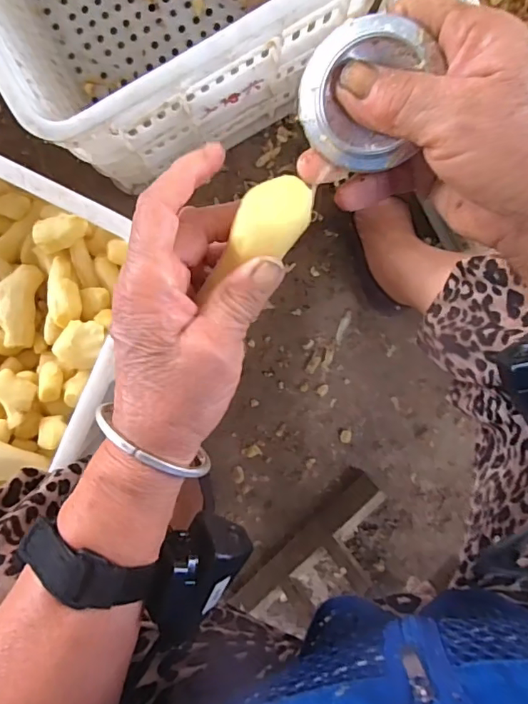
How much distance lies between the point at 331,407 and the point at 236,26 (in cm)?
48.4

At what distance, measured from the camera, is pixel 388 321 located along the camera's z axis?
0.718 meters

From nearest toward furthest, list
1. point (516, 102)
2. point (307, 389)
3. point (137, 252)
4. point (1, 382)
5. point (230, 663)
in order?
point (516, 102) → point (137, 252) → point (230, 663) → point (1, 382) → point (307, 389)

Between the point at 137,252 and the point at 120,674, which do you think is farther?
the point at 120,674

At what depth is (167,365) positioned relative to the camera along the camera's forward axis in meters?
0.227

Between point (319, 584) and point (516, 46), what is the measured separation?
2.353ft

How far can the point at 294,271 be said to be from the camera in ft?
2.258

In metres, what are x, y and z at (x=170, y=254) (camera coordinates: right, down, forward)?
(-0.045, -0.046, 0.238)

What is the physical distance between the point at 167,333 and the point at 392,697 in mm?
183

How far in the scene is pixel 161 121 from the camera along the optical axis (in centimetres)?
49.2

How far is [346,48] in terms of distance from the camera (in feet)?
0.732

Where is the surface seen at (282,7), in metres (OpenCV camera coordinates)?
(0.013, -0.266, 0.388)

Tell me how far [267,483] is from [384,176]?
0.556 meters

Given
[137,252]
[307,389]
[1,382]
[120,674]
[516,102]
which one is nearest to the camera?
[516,102]

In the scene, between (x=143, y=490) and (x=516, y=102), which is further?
(x=143, y=490)

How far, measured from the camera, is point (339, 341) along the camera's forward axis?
0.713 meters

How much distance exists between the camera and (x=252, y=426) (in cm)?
72.3

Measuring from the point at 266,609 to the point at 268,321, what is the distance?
419 mm

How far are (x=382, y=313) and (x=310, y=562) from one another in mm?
374

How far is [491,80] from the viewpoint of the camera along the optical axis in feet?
0.676

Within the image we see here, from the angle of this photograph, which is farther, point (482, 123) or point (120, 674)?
point (120, 674)

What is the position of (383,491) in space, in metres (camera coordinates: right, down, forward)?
(0.167, 0.197, 0.748)

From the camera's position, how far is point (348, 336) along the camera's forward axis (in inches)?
28.06
